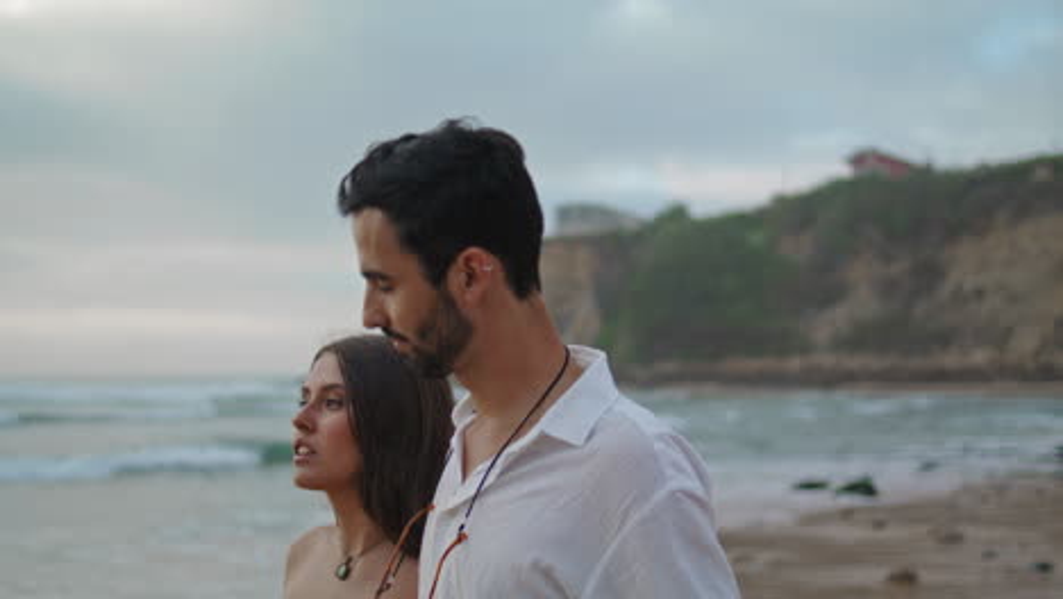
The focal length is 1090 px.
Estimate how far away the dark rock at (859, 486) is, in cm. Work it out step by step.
Endpoints: (835, 489), (878, 493)
Actual span ≈ 35.8 cm
Span in pixels = √((878 - 835)² + (493 - 489)²) = 43 px
Depth = focal length · actual span / span in pixels = 1090 · 35.8 / 43 = 907.5 cm
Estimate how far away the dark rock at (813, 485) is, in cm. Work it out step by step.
Endpoints: (791, 485), (830, 485)
Actual span ≈ 34.2 cm
Span in pixels = 830 - 791 = 39 px
Depth = focal length · actual span / span in pixels = 1090 · 34.2 / 39 = 955.8 cm
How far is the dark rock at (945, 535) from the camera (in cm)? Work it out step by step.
Endpoints: (931, 535), (964, 537)
Actual span ≈ 20.0 cm
Span in pixels = √((964 - 931)² + (537 - 535)²) = 33 px
Depth = focal length · actual span / span in pixels = 1090 · 20.0 / 33 = 660.6 cm
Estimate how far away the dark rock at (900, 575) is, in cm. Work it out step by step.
Endpoints: (885, 578), (919, 578)
Actual span ≈ 15.9 cm
Span in pixels = 919 - 885 = 34 px
Depth = focal length · actual span / span in pixels = 1090 · 15.9 / 34 = 509.7 cm
